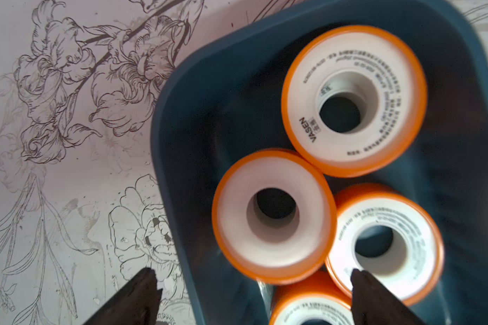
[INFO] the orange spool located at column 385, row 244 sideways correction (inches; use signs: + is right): 4
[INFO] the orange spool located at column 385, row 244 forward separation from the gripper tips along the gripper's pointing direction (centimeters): 6
